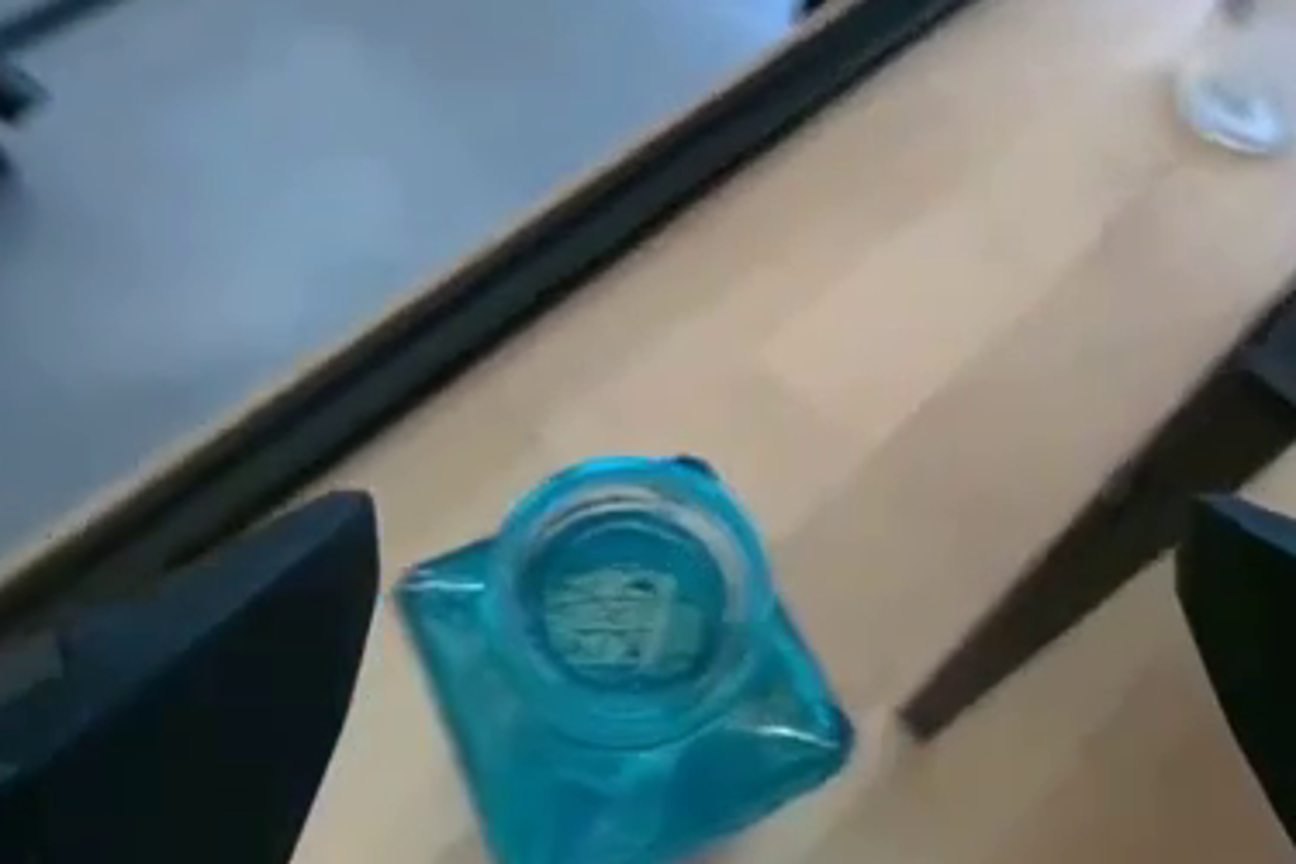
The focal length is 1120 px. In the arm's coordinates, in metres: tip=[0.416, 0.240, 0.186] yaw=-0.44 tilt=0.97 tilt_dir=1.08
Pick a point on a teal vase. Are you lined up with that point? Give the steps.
Teal vase: at (620, 672)
Going straight down, the gripper lands at: (692, 791)
Gap right in the picture ≈ -0.013 m
Gap up in the picture ≈ 0.013 m
Picture right, in the arm's axes = (cos(yaw), sin(yaw)) = (cos(-0.44), sin(-0.44)) = (0.905, -0.426)
Picture up, in the arm's axes = (-sin(yaw), cos(yaw)) = (0.426, 0.905)
Move = gap right × picture right + gap up × picture up = -0.013 × (0.905, -0.426) + 0.013 × (0.426, 0.905) = (-0.006, 0.017) m
Goal = tip + move = (0.416, 0.240) + (-0.006, 0.017) = (0.410, 0.257) m
Length of the move = √((-0.006)² + 0.017²) = 0.018 m
Lined up (within 0.02 m)? 0.018 < 0.02, so yes
